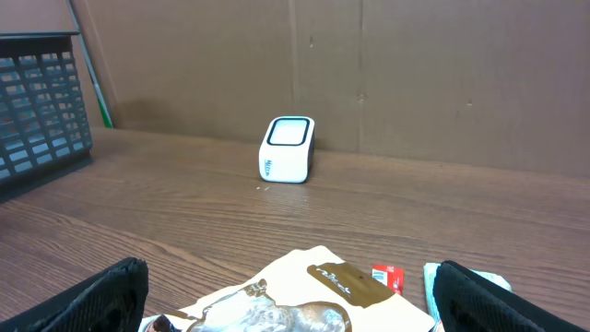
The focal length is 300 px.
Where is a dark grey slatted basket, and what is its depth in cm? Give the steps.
Location: (43, 120)
Edges: (46, 33), (46, 169)
Apparent size = 169 − 33 = 136 px
Actual size ≈ 26.0 cm
Distance from the camera = focal length × actual size ÷ apparent size = 300 × 26.0 ÷ 136 = 57.4 cm
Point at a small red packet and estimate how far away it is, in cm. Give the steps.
Location: (388, 275)
Edges: (373, 277), (403, 281)
Apparent size = √((403 − 373)² + (281 − 277)²) = 30 px
Actual size ≈ 3.2 cm
Distance from the camera = focal length × actual size ÷ apparent size = 300 × 3.2 ÷ 30 = 32.0 cm
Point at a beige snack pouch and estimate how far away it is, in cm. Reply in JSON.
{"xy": [310, 293], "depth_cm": 28.4}
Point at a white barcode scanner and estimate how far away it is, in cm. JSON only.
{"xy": [286, 155], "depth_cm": 52.6}
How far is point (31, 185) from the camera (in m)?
0.583
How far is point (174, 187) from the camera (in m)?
0.558
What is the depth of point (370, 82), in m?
0.578
